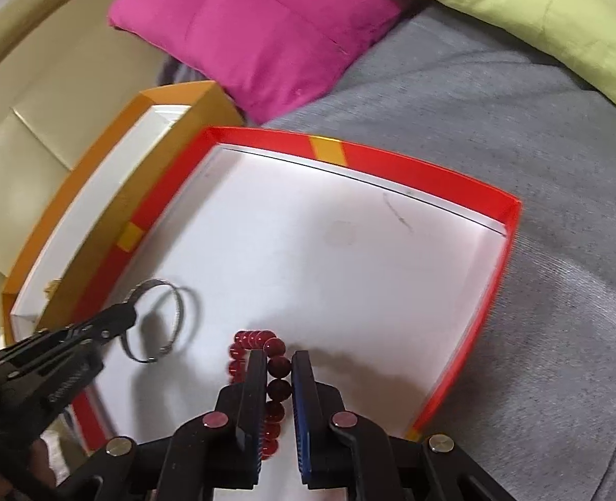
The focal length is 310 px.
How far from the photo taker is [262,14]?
0.26 metres

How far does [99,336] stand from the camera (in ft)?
0.53

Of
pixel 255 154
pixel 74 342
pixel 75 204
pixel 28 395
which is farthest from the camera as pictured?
pixel 75 204

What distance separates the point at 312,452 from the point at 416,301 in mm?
102

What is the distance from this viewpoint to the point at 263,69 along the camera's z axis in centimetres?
26.8

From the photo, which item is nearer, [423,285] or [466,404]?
[466,404]

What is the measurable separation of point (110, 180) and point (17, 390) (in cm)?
31.1

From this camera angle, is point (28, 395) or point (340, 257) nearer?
point (28, 395)

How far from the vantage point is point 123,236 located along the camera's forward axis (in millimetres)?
244

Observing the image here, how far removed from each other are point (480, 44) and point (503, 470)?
36.5cm

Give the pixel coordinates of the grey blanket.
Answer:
[550, 122]

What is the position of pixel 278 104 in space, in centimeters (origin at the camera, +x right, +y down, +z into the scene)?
(-2.5, -14.0, 27.8)

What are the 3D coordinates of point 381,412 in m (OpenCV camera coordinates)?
(0.035, 0.072, 0.126)

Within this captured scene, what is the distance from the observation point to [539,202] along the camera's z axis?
0.15 m

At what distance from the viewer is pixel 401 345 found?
5.50 inches

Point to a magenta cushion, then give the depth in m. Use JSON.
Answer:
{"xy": [260, 9], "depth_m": 0.255}

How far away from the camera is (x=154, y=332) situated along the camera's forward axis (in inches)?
8.01

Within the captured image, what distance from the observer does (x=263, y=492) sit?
12.1 cm
